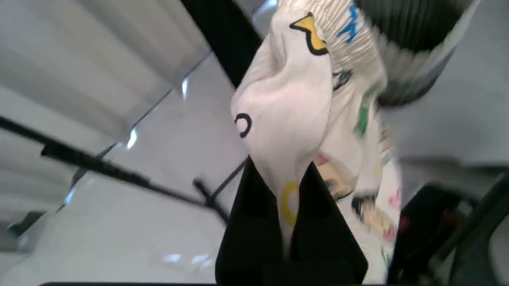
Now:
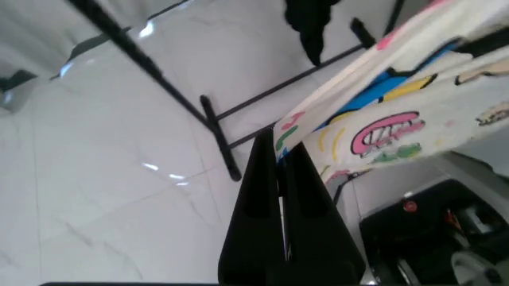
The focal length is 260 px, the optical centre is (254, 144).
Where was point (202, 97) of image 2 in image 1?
[195, 180]
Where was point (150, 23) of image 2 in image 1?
[133, 133]
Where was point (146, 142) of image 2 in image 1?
[157, 240]
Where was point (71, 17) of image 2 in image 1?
hidden
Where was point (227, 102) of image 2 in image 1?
[219, 177]
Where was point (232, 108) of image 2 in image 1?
[224, 181]
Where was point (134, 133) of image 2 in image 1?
[143, 235]
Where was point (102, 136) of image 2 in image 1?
[115, 248]
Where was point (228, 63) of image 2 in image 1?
[208, 143]
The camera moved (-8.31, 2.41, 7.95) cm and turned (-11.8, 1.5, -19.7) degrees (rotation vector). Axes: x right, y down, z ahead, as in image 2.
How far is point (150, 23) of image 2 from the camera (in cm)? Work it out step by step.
Same point in image 1: (133, 133)
Lens distortion: small
With the camera's turn undone = (133, 133) rotated by (11.8, -1.5, 19.7) degrees = (140, 34)
Shift in y = 34 - 23 = 11 px
Pixels from centre = 34 - 144 = -110 px
Depth = (focal length × move down - pixels from centre × move ahead) / shift = (260 × 2.41 - (-110) × 7.95) / 11 = (626.6 - (-874.5)) / 11 = 1501.1 / 11 = 136.5 cm
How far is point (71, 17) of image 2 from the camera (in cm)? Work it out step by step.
Same point in image 1: hidden, so can't triangulate
Depth by eye ≈ 124.8 cm
